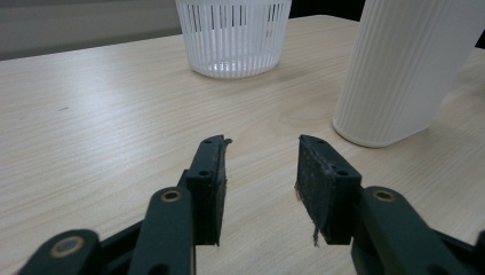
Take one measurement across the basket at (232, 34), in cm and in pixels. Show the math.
Real size ≈ 12.2 cm
Edge pixels: (184, 38), (284, 38)
Size in the image = 284 - 184 = 100 px
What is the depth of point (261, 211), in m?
0.15
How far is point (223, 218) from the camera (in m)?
0.15
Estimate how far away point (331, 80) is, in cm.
31.7
